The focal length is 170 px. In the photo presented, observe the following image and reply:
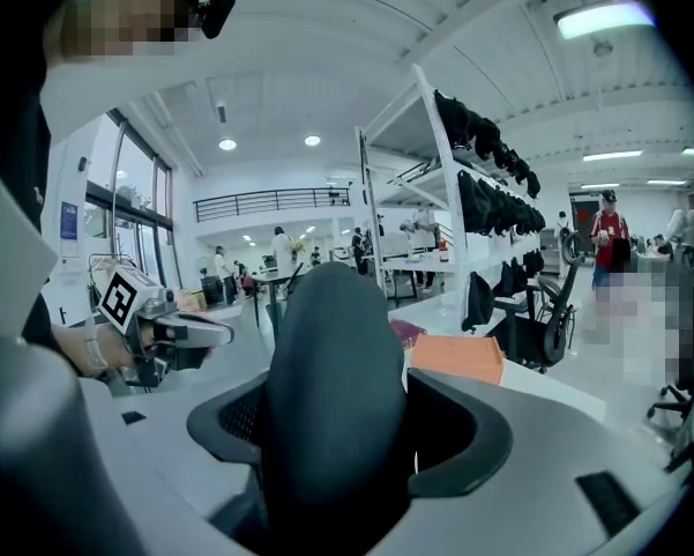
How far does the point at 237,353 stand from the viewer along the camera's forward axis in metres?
1.571

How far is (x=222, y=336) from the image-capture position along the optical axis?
0.639ft

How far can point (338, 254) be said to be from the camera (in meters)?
5.722

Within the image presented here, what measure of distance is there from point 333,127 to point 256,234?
397.6 centimetres

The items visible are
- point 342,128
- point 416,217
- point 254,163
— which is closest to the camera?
point 416,217

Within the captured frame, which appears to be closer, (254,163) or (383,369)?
(383,369)

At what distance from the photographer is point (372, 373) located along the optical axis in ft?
0.266

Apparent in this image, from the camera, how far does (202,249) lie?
175.32 inches

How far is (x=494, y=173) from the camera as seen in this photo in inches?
42.93

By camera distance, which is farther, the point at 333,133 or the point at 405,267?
the point at 333,133

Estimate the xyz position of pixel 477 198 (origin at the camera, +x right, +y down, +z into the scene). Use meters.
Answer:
(0.492, -0.304, 0.534)

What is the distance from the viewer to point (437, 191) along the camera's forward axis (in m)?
0.920

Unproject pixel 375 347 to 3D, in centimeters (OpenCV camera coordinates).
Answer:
(1.6, 3.8, 9.0)

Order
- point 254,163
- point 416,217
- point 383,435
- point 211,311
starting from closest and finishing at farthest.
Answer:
point 383,435, point 416,217, point 211,311, point 254,163

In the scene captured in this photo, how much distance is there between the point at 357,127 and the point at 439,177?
76.6 centimetres

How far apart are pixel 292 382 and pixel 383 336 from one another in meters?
0.055

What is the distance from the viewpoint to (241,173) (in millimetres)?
4717

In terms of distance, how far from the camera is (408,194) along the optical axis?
0.980 meters

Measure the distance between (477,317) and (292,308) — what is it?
756mm

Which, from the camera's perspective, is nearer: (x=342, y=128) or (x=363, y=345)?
(x=363, y=345)

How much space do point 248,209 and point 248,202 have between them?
0.232 metres

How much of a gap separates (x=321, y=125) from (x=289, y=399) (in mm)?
5877

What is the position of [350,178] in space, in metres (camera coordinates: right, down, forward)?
(0.131, -3.867, 6.246)
